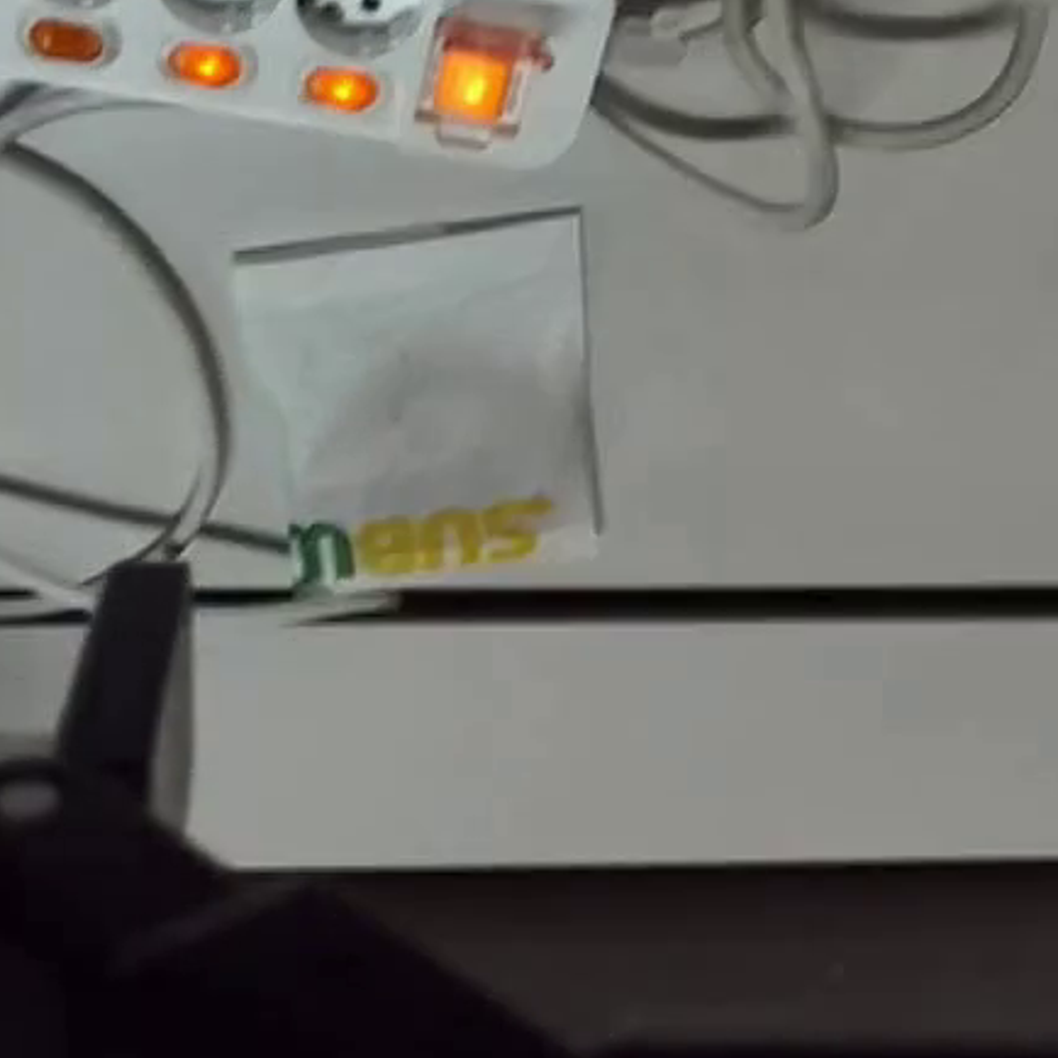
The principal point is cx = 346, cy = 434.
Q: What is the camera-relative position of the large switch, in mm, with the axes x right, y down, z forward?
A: [39, -107, 542]
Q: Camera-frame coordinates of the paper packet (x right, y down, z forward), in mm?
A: [28, -15, 664]
